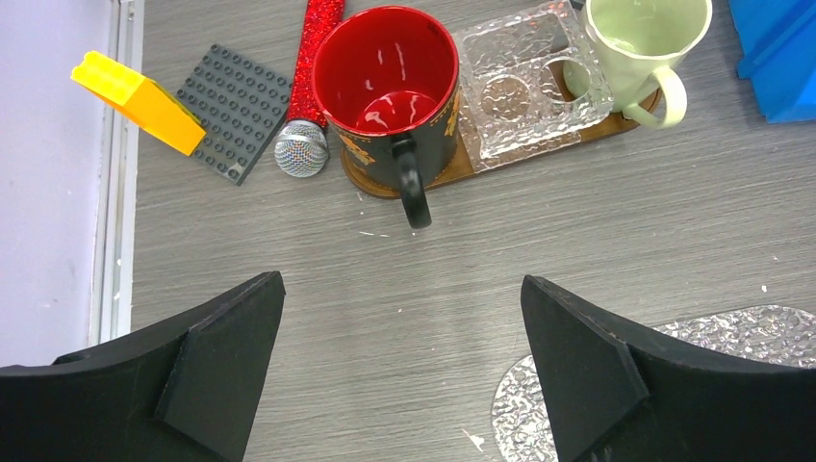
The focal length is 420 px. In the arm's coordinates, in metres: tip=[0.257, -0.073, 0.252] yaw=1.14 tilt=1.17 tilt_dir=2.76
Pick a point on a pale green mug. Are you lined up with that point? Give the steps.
Pale green mug: pixel (644, 33)
Spot straight below the gripper: (430, 329)
Offset right in the image ≈ 0.196 m
Offset up in the image ≈ 0.250 m
Image right, in the arm's axes = (cos(yaw), sin(yaw)) = (cos(1.14), sin(1.14)) = (0.418, 0.909)
Image up, in the arm's axes = (-sin(yaw), cos(yaw)) = (-0.909, 0.418)
Move = offset right × image right + offset up × image up = 0.196 × (0.418, 0.909) + 0.250 × (-0.909, 0.418) = (-0.145, 0.283) m
New position = tip + move = (0.257, -0.073) + (-0.145, 0.283) = (0.112, 0.210) m
Distance to move = √((-0.145)² + 0.283²) = 0.318 m
Lined up (within 0.02 m)? 0.318 ≥ 0.02, so no
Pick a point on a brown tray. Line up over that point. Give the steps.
Brown tray: pixel (616, 125)
Spot straight below the gripper: (430, 329)
Offset right in the image ≈ 0.173 m
Offset up in the image ≈ 0.177 m
Image right, in the arm's axes = (cos(yaw), sin(yaw)) = (cos(1.14), sin(1.14)) = (0.418, 0.909)
Image up, in the arm's axes = (-sin(yaw), cos(yaw)) = (-0.909, 0.418)
Move = offset right × image right + offset up × image up = 0.173 × (0.418, 0.909) + 0.177 × (-0.909, 0.418) = (-0.089, 0.231) m
New position = tip + move = (0.257, -0.073) + (-0.089, 0.231) = (0.168, 0.158) m
Distance to move = √((-0.089)² + 0.231²) = 0.248 m
Lined up already (within 0.02 m)? 0.248 ≥ 0.02, so no
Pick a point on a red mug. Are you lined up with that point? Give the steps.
Red mug: pixel (386, 60)
Spot straight below the gripper: (430, 329)
Offset right in the image ≈ -0.030 m
Offset up in the image ≈ 0.214 m
Image right, in the arm's axes = (cos(yaw), sin(yaw)) = (cos(1.14), sin(1.14)) = (0.418, 0.909)
Image up, in the arm's axes = (-sin(yaw), cos(yaw)) = (-0.909, 0.418)
Move = offset right × image right + offset up × image up = -0.030 × (0.418, 0.909) + 0.214 × (-0.909, 0.418) = (-0.207, 0.062) m
New position = tip + move = (0.257, -0.073) + (-0.207, 0.062) = (0.050, -0.011) m
Distance to move = √((-0.207)² + 0.062²) = 0.216 m
Lined up (within 0.02 m)? 0.216 ≥ 0.02, so no
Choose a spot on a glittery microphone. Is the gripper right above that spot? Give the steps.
Glittery microphone: pixel (301, 148)
Spot straight below the gripper: (430, 329)
Offset right in the image ≈ -0.114 m
Offset up in the image ≈ 0.160 m
Image right, in the arm's axes = (cos(yaw), sin(yaw)) = (cos(1.14), sin(1.14)) = (0.418, 0.909)
Image up, in the arm's axes = (-sin(yaw), cos(yaw)) = (-0.909, 0.418)
Move = offset right × image right + offset up × image up = -0.114 × (0.418, 0.909) + 0.160 × (-0.909, 0.418) = (-0.193, -0.037) m
New position = tip + move = (0.257, -0.073) + (-0.193, -0.037) = (0.064, -0.110) m
Distance to move = √((-0.193)² + (-0.037)²) = 0.197 m
Lined up (within 0.02 m)? 0.197 ≥ 0.02, so no
